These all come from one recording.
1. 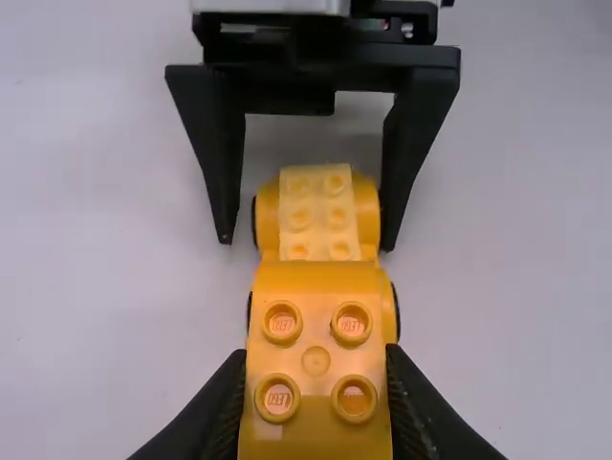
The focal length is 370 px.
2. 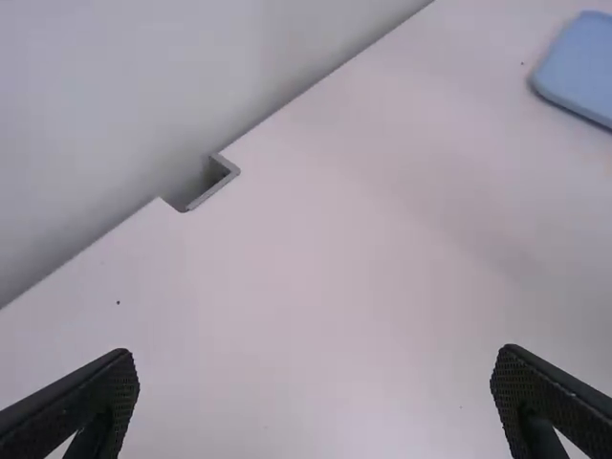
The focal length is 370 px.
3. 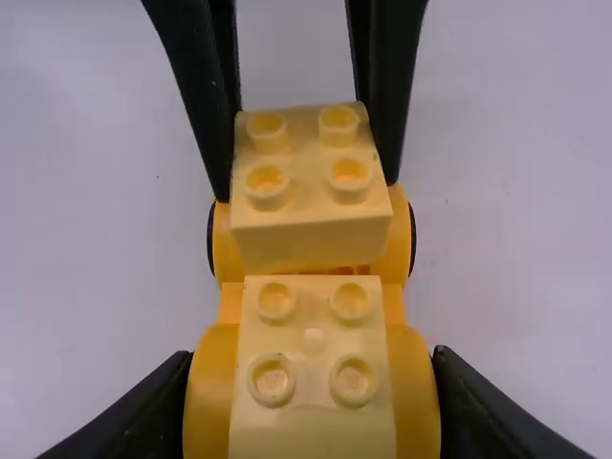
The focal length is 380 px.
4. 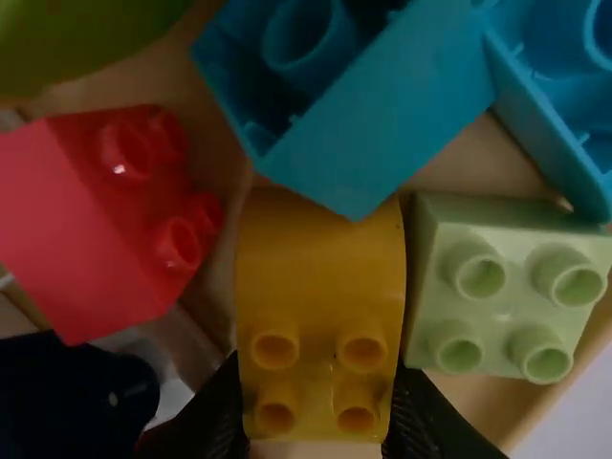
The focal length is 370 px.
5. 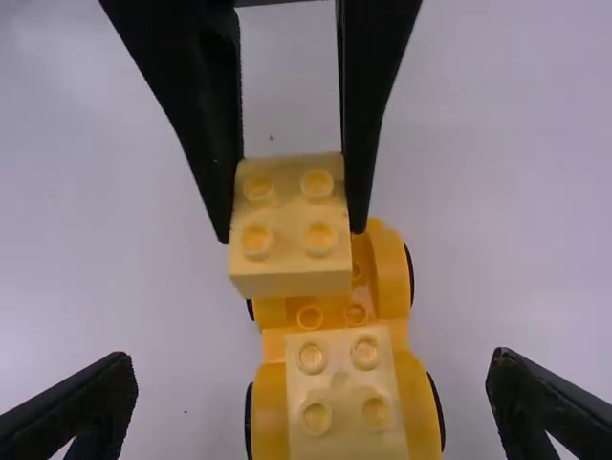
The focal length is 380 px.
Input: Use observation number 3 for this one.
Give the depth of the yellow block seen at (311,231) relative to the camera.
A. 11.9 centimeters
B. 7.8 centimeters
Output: B. 7.8 centimeters
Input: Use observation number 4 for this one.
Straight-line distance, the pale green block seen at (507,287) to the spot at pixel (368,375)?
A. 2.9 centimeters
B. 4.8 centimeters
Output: A. 2.9 centimeters
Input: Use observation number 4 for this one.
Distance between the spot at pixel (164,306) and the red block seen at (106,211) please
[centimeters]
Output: 1.6 centimeters
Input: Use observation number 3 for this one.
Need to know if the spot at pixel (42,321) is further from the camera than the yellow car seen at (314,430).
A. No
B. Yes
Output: B. Yes
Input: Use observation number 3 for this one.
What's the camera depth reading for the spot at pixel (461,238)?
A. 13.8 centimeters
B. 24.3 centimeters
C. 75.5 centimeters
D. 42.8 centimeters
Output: A. 13.8 centimeters
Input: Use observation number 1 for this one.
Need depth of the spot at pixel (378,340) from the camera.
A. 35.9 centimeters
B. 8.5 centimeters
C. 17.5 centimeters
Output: B. 8.5 centimeters
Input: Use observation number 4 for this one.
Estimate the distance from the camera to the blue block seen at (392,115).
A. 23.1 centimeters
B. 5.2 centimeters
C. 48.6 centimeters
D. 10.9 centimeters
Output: B. 5.2 centimeters
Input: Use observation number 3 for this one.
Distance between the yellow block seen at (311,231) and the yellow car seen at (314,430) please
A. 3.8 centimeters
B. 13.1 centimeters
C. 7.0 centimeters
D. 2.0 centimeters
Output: A. 3.8 centimeters
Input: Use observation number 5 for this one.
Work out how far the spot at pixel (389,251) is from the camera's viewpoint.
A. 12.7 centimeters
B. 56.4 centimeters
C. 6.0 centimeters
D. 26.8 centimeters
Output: A. 12.7 centimeters
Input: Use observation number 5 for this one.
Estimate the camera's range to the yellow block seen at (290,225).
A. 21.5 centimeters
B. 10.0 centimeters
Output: B. 10.0 centimeters
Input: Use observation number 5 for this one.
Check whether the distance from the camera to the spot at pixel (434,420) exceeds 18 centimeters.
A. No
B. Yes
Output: A. No
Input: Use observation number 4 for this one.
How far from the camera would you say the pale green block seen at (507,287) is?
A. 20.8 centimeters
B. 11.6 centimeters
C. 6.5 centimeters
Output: C. 6.5 centimeters
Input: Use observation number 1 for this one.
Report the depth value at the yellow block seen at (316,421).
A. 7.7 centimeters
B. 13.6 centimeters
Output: A. 7.7 centimeters
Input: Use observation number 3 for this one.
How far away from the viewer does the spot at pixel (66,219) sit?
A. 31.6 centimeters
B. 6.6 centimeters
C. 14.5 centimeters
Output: C. 14.5 centimeters
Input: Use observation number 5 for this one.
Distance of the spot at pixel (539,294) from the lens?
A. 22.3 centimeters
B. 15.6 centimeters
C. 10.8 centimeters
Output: B. 15.6 centimeters
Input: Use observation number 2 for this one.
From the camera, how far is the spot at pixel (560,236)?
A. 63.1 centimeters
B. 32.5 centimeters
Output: B. 32.5 centimeters
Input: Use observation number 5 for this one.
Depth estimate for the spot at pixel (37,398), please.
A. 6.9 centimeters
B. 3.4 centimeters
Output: A. 6.9 centimeters
